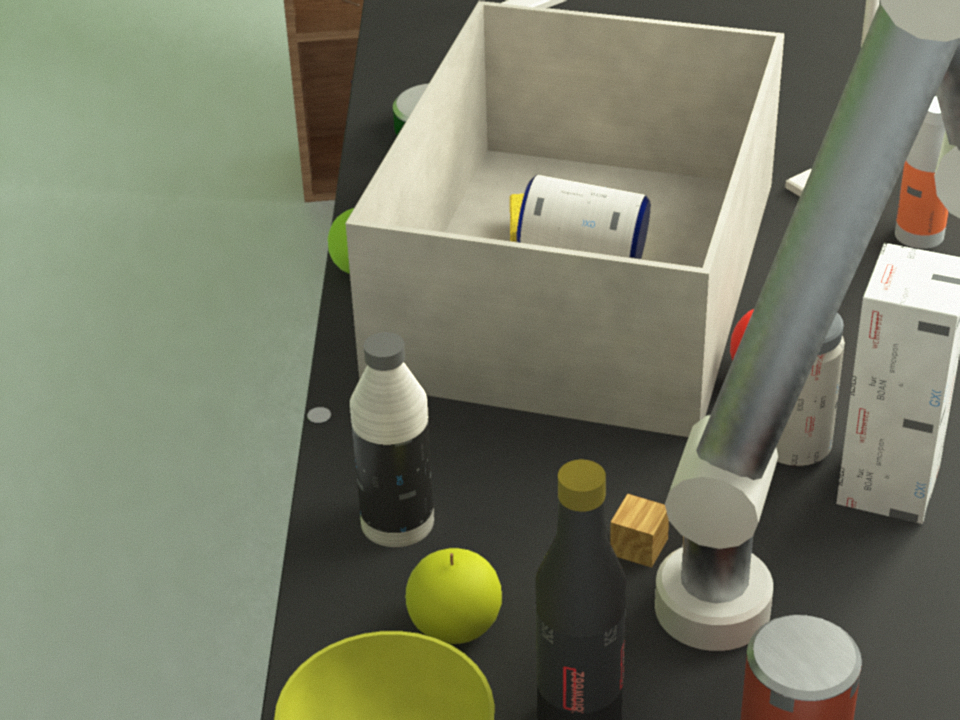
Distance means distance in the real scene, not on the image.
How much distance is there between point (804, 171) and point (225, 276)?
144.0 centimetres

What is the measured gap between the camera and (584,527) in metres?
1.149

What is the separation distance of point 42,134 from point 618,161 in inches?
74.14

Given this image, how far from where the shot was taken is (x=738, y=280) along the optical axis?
164.2 cm

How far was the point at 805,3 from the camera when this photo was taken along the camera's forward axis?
6.951ft

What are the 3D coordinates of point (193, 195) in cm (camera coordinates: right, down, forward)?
(-51.6, -29.6, 325.8)

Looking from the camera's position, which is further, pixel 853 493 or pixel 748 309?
pixel 748 309

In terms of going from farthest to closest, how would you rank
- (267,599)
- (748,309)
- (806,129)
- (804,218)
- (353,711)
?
1. (267,599)
2. (806,129)
3. (748,309)
4. (353,711)
5. (804,218)

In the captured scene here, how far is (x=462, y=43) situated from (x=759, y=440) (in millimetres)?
650

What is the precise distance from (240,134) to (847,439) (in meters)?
2.199

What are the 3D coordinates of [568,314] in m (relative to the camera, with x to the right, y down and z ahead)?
(0.072, -0.037, 1.475)

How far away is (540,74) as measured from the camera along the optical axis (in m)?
1.805

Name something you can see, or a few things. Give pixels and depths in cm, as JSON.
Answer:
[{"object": "block", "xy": [639, 530], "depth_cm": 138.2}]

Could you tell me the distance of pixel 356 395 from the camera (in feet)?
4.459

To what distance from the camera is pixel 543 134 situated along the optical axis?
1.847 meters

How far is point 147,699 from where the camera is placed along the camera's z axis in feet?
7.639

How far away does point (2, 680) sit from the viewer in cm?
236.1

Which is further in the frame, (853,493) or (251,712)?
(251,712)
